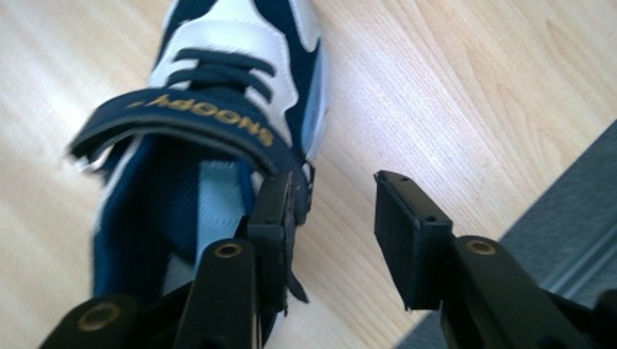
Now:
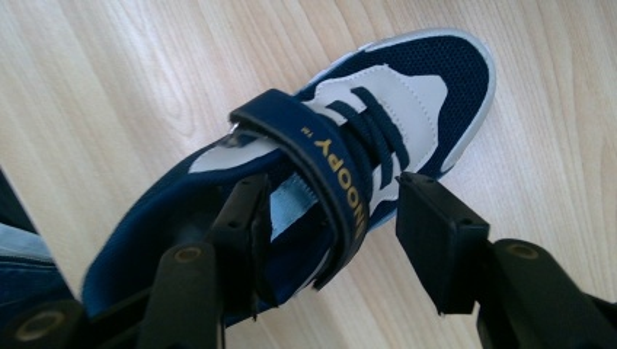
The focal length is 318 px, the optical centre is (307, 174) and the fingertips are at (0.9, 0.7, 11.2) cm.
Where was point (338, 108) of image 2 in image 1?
[177, 79]
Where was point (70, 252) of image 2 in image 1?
out of view
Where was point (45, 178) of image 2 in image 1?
out of view
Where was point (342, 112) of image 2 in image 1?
[183, 79]
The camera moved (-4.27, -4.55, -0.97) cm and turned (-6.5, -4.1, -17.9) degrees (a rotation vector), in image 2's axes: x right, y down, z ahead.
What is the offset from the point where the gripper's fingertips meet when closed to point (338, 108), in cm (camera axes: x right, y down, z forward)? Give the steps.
Match in image 1: (177, 79)
Lens distortion: small
With the camera's turn undone = (177, 79) rotated by (6.5, 4.1, 17.9) degrees = (239, 8)
Shift in y = 8 − 108 = -100 px
Pixels from centre = 8 − 174 = -166 px
Depth = (focal length × move down − pixels from centre × move ahead) ÷ shift = (318 × (-4.55) − (-166) × (-0.97)) ÷ (-100) = (-1446.9 − 161.02) ÷ (-100) = -1607.92 ÷ (-100) = 16.1 cm
Right of the camera = (x − centre x) × depth ÷ focal length = (338 − 307) × 16.1 ÷ 318 = 1.6 cm
Down from the camera = (y − centre y) × depth ÷ focal length = (108 − 174) × 16.1 ÷ 318 = -3.3 cm
From the fingertips = (right, down, depth) − fingertips = (1.6, -3.3, 16.1) − (0.9, 0.7, 11.2) = (0.7, -4.0, 4.9) cm
If I closed now, would that point be between the fingertips? no
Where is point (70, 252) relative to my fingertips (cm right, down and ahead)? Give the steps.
Match in image 1: out of view, so can't triangulate
Depth ≈ 20.5 cm
Right of the camera ≈ -15.5 cm
Down from the camera ≈ 5.1 cm
From the fingertips = (right, down, depth) − fingertips = (-15.5, 5.1, 20.5) − (0.9, 0.7, 11.2) = (-16.4, 4.4, 9.3) cm
If I closed now, would that point be between the fingertips? no
